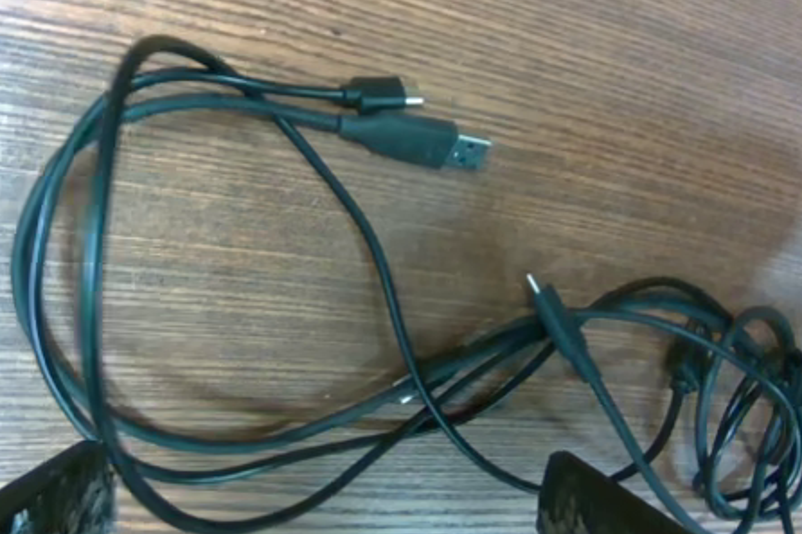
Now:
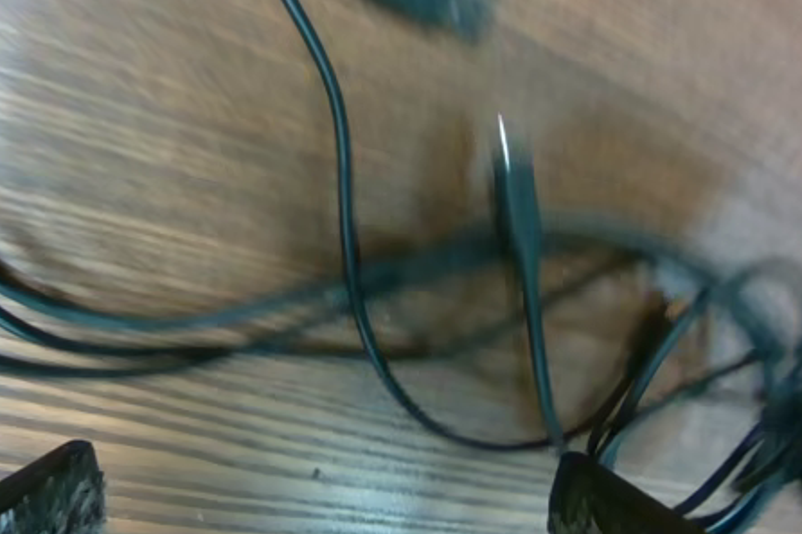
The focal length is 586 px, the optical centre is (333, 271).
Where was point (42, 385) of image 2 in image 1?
hidden
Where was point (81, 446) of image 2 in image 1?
on the gripper
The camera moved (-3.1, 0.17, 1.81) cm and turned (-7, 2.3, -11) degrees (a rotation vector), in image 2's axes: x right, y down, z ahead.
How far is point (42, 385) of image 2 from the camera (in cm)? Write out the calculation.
Match in image 1: hidden, so can't triangulate
Depth by eye ≈ 14.7 cm
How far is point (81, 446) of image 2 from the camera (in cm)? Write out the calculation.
Match in image 1: it moves with the camera, so can't triangulate
Depth by eye ≈ 8.9 cm
